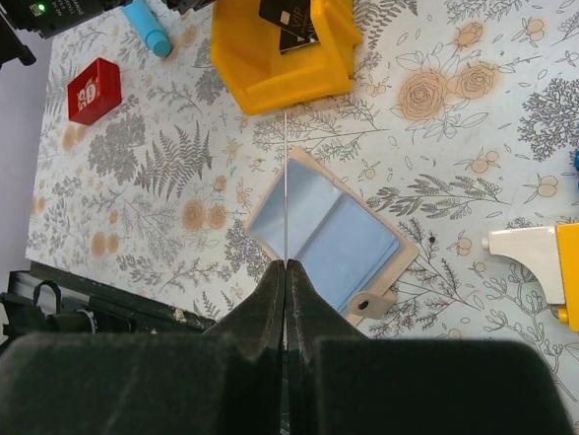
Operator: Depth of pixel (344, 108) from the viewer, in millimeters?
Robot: about 365 mm
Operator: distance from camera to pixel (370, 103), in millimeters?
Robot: about 350 mm
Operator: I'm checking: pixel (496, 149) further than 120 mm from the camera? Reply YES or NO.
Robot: YES
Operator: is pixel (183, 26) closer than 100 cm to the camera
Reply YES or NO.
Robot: YES
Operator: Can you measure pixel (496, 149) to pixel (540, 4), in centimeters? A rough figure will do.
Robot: about 11 cm
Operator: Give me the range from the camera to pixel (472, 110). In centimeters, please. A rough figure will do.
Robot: about 30 cm
